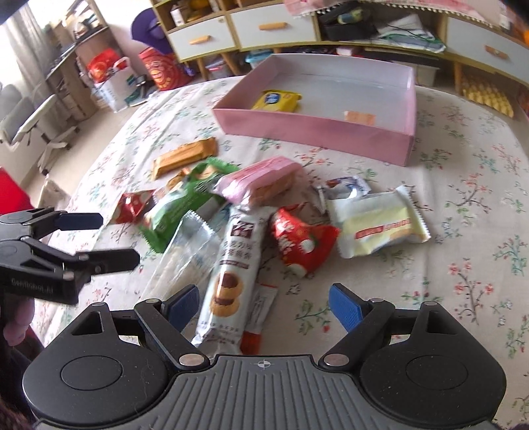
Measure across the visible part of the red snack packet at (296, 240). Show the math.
Actual size: about 5.2 cm
Opposite edges: (271, 225), (326, 257)
Size in the image = sqrt((326 - 271)^2 + (257 - 225)^2) = 64 px
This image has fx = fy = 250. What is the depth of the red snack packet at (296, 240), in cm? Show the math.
Distance = focal length * actual size / size in the image = 250 * 5.2 / 64 = 20.3 cm
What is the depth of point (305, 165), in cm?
27.0
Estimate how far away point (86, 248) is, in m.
0.298
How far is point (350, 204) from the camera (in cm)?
21.0
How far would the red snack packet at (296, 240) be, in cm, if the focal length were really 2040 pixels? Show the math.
Distance = focal length * actual size / size in the image = 2040 * 5.2 / 64 = 165.8 cm
